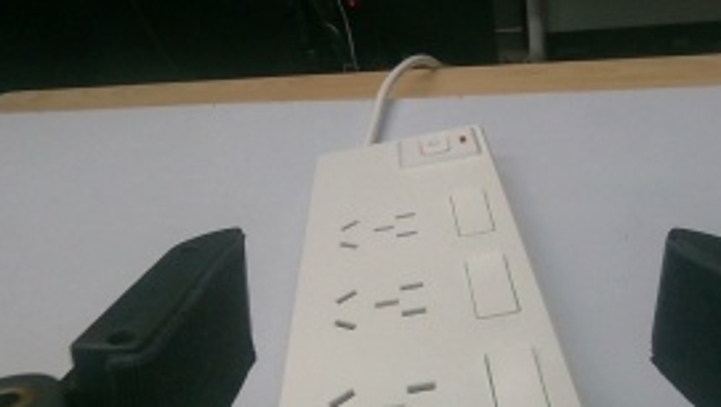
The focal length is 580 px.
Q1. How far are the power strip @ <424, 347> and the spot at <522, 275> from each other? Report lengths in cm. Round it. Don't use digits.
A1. four centimetres

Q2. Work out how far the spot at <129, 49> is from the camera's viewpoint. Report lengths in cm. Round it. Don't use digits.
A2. one hundred thirty-seven centimetres

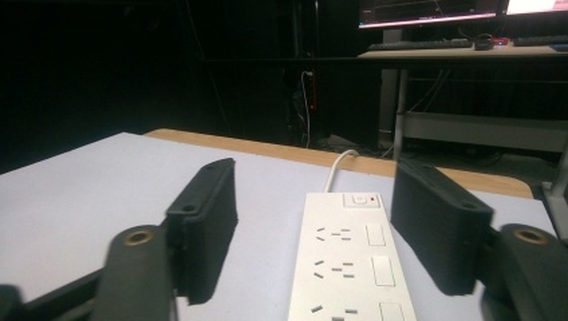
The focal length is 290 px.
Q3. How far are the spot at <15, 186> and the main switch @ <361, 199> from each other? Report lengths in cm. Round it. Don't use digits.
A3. fifty-three centimetres

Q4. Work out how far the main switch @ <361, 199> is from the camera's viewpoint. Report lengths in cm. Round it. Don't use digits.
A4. thirty-one centimetres

